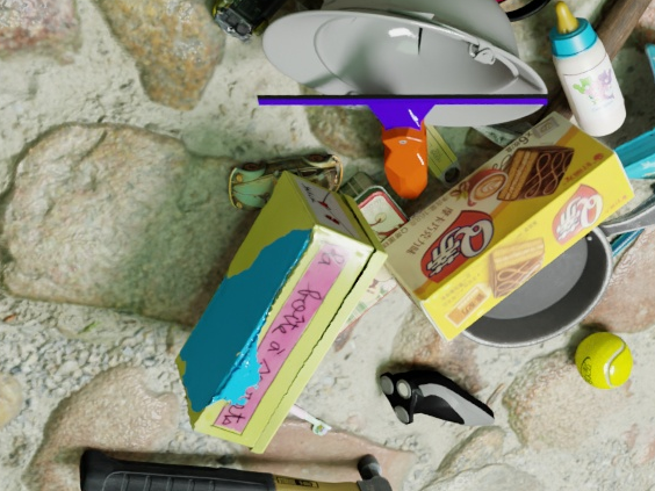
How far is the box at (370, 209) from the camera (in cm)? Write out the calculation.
Opposite edges: (242, 165), (372, 308)
True size ≈ 19.2 cm
Size in the image = sqrt((372 - 242)^2 + (308 - 165)^2) = 193 px
Focal length ≈ 1070 px
Depth = focal length * true size / size in the image = 1070 * 19.2 / 193 = 106.4 cm
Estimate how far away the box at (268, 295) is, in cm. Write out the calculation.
Opposite edges: (343, 195), (206, 434)
True size ≈ 24.6 cm
Size in the image = sqrt((343 - 206)^2 + (434 - 195)^2) = 275 px
Depth = focal length * true size / size in the image = 1070 * 24.6 / 275 = 95.7 cm
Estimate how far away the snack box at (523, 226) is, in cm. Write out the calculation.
Opposite edges: (407, 294), (606, 146)
True size ≈ 23.8 cm
Size in the image = sqrt((606 - 407)^2 + (294 - 146)^2) = 248 px
Depth = focal length * true size / size in the image = 1070 * 23.8 / 248 = 102.7 cm
